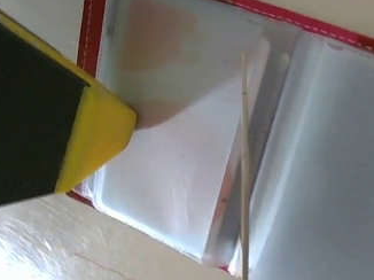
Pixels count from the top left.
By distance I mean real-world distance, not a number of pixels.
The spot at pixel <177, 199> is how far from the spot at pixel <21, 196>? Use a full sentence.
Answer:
The spot at pixel <21, 196> and the spot at pixel <177, 199> sit about 56 millimeters from each other.
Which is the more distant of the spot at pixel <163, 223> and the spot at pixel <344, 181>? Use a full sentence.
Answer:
Between the spot at pixel <344, 181> and the spot at pixel <163, 223>, the one that lies farther from the camera is the spot at pixel <163, 223>.
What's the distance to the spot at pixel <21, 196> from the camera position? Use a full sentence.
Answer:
The camera is separated from the spot at pixel <21, 196> by 138 millimeters.
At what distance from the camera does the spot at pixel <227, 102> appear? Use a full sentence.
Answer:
The spot at pixel <227, 102> is at a depth of 150 millimeters.
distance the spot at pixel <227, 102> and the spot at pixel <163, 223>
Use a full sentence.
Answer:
The vector from the spot at pixel <227, 102> to the spot at pixel <163, 223> has a length of 57 millimeters.
